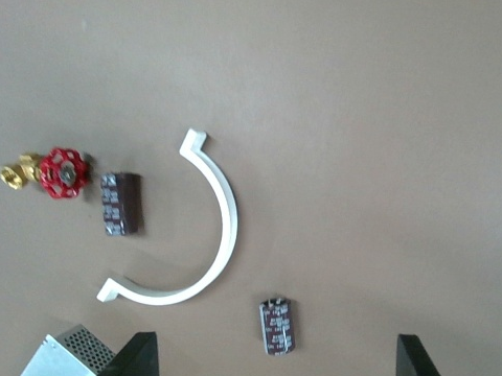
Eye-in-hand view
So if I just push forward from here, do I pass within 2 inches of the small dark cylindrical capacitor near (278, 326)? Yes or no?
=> No
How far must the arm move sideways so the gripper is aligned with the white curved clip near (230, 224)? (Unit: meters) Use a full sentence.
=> I need to move sideways to line up with the white curved clip near (230, 224), and the move is 0.06 meters to the left.
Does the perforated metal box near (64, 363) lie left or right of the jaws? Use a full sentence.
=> Relative to my fingers, the perforated metal box near (64, 363) is on my left.
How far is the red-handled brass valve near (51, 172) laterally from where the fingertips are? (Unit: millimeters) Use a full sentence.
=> The lateral move that lines the hand up with the red-handled brass valve near (51, 172) is 228 millimeters to the left.
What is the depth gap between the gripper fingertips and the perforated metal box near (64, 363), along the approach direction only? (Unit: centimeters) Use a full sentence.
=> Along the tool axis, the perforated metal box near (64, 363) sits beyond the tool tip by 23 centimeters.
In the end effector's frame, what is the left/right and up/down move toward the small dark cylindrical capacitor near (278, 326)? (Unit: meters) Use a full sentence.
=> Aligning the claw with the small dark cylindrical capacitor near (278, 326) in gripper coordinates takes 0.01 meters to the left and 0.07 meters down.
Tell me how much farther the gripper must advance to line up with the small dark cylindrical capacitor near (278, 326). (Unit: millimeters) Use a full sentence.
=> Along the gripper's pointing direction, the small dark cylindrical capacitor near (278, 326) lies ahead of the fingertips by 211 millimeters.
